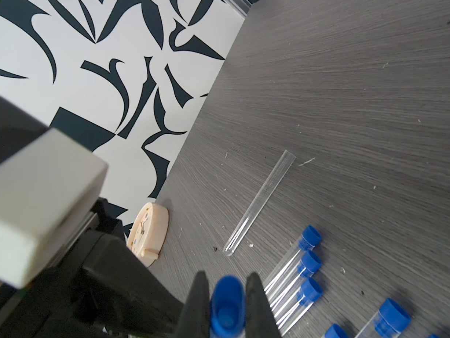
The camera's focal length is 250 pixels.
Input: How much lateral travel brings the tool tip in line with the blue stopper at (227, 307)?
Output: left by 0.3 cm
